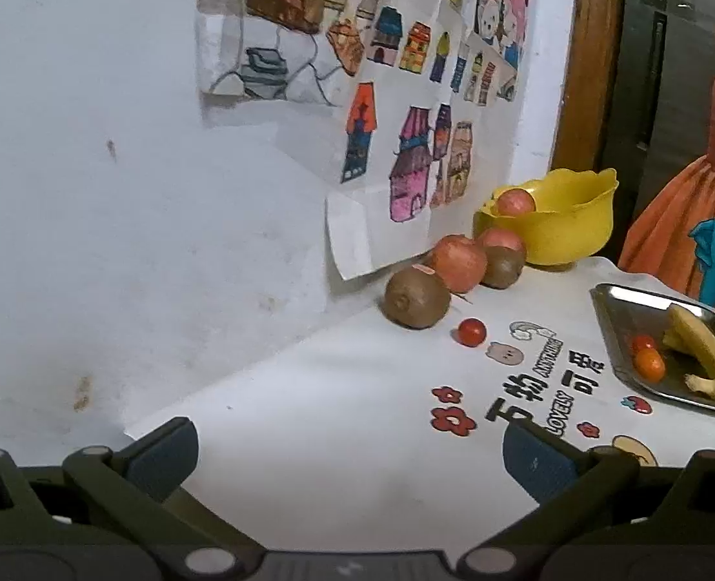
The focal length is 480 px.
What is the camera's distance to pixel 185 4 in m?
0.187

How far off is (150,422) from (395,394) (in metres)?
0.159

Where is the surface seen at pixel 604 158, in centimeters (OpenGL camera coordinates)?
(54.1, 29.1, -92.3)

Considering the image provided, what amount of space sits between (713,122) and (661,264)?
364 mm

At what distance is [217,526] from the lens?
0.195 meters

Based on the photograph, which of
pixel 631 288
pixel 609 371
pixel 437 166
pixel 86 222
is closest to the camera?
pixel 86 222

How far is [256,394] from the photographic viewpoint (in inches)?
11.43

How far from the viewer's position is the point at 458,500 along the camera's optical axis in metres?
0.233

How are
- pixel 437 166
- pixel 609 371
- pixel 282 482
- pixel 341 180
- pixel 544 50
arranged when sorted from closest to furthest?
pixel 282 482 < pixel 341 180 < pixel 609 371 < pixel 437 166 < pixel 544 50

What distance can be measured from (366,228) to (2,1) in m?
0.318

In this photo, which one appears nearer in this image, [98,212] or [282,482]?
[98,212]

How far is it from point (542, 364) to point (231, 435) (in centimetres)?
26.9

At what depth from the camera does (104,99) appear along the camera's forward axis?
0.175m

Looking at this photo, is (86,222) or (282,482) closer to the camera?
(86,222)

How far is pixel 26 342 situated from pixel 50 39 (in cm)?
13.0

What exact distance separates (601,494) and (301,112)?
0.911 ft

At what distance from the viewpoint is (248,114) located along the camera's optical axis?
25.4 centimetres

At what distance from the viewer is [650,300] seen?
583 mm

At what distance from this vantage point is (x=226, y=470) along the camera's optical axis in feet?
0.740

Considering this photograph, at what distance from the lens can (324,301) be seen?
1.251 ft

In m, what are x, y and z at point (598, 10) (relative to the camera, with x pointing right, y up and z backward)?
(0.423, 0.495, -0.659)

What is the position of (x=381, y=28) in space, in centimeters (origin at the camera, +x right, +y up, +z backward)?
(1.9, 20.2, -33.0)
